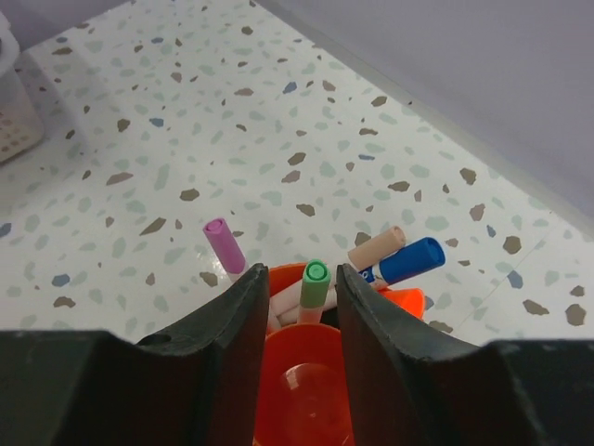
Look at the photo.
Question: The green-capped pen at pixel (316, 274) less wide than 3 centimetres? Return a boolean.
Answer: true

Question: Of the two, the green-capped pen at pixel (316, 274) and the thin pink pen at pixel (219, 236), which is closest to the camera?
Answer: the green-capped pen

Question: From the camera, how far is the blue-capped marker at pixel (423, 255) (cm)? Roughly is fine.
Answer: 18 centimetres

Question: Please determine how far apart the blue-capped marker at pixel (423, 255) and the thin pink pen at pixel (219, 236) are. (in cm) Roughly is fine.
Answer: 10 centimetres

